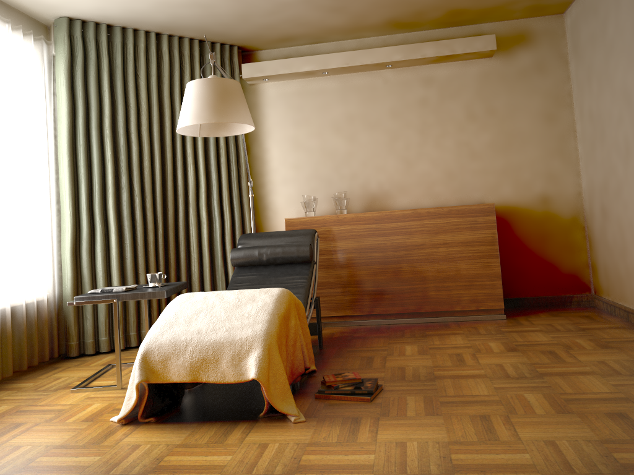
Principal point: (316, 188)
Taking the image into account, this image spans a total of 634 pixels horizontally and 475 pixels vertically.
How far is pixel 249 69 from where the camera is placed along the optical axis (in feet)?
15.9

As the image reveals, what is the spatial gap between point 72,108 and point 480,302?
3399mm

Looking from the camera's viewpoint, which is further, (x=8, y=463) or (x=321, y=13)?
(x=321, y=13)

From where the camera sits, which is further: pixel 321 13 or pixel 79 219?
pixel 321 13

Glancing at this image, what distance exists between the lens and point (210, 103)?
298 centimetres

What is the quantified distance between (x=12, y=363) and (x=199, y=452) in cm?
192

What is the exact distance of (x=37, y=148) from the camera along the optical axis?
3.77 m

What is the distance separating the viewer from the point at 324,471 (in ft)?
5.99

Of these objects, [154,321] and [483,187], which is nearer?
[154,321]

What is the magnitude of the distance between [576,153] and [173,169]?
11.0 feet

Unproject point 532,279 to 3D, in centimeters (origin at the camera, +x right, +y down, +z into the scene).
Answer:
(181, 77, 459)

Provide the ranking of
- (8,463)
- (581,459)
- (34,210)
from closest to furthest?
1. (581,459)
2. (8,463)
3. (34,210)

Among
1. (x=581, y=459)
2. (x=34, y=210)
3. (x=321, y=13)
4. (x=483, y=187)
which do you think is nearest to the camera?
(x=581, y=459)

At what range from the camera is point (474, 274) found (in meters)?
4.25

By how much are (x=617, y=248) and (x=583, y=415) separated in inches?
84.4

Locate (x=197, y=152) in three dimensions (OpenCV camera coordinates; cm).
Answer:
(-101, -30, 460)

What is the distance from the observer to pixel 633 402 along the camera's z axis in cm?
225

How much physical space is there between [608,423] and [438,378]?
88cm

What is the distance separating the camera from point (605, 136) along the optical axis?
3.98m

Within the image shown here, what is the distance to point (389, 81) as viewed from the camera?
4.87 m

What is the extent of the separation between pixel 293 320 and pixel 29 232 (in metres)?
2.02

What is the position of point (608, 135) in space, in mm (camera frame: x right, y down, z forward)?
(2093, -382, 3921)

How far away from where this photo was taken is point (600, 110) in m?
4.05
